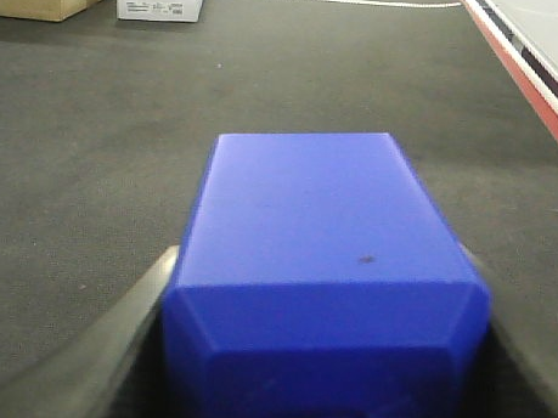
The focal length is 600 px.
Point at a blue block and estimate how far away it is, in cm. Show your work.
Location: (326, 298)
Endpoints: (166, 292), (485, 288)
Apparent size = sqrt((485 - 166)^2 + (292 - 288)^2) = 319 px
True size ≈ 4.5 cm
Depth = focal length * true size / apparent size = 600 * 4.5 / 319 = 8.5 cm
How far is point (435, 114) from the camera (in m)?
0.796
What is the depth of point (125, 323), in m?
0.089
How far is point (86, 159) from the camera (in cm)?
62.8
